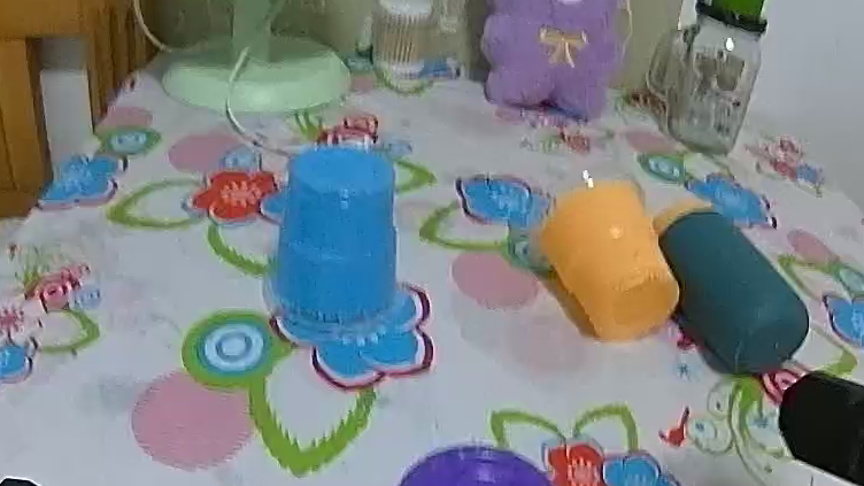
> In this photo, which edge of the orange cup at 601,246 faces toward the blue cup at 333,262: left or right?
Left
> If the image were flipped left-to-right, on which side of the orange cup at 601,246 would the blue cup at 333,262 be, left or right?
Right
